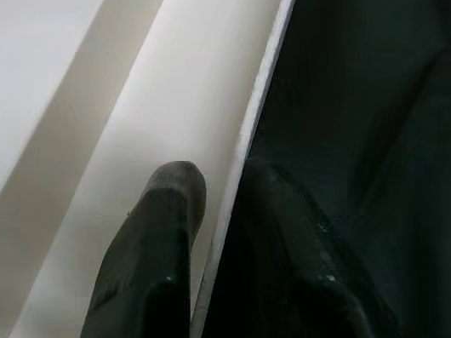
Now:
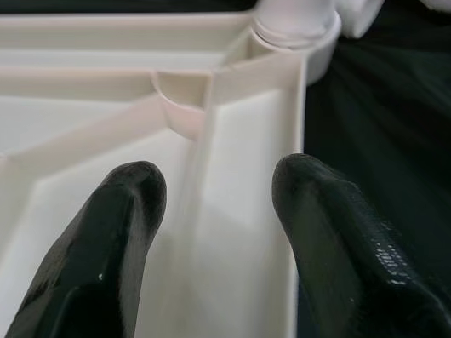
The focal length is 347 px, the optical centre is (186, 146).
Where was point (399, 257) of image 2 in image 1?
on the gripper
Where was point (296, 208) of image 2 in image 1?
on the gripper
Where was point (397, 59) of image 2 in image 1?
out of view
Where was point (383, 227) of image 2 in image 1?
on the gripper
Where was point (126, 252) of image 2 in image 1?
on the gripper
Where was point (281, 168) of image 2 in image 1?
on the gripper
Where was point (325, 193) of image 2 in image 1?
on the gripper
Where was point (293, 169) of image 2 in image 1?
on the gripper
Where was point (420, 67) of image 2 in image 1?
out of view
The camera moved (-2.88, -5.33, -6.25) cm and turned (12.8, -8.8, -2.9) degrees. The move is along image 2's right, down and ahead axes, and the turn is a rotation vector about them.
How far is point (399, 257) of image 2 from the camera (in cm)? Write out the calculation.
Same point in image 1: it moves with the camera, so can't triangulate
Depth ≈ 5.7 cm
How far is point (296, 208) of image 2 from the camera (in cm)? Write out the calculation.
Same point in image 1: it moves with the camera, so can't triangulate
Depth ≈ 8.3 cm
